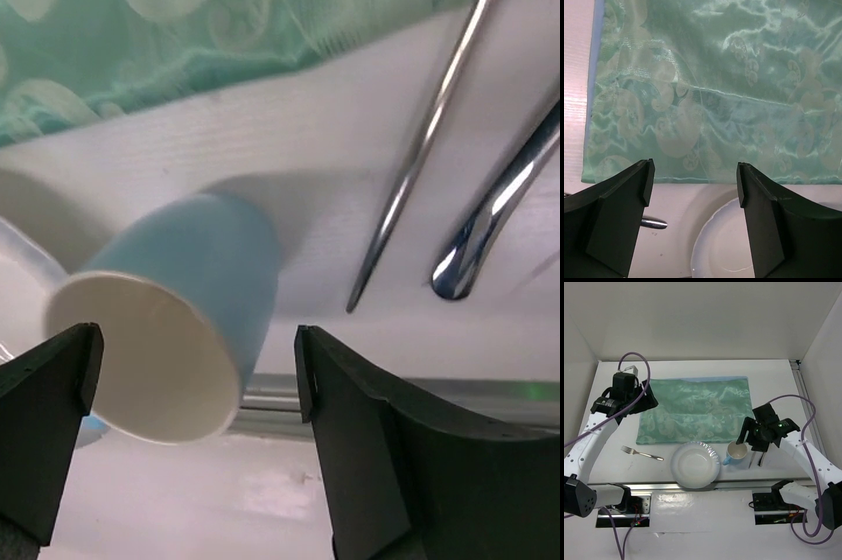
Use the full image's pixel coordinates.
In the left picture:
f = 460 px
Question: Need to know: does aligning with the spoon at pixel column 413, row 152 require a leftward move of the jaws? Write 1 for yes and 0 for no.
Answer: 0

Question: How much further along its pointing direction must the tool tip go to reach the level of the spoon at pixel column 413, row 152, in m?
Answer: 0.084 meters

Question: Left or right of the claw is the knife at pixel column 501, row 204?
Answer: right

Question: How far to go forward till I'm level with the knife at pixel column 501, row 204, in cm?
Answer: 6.5 centimeters

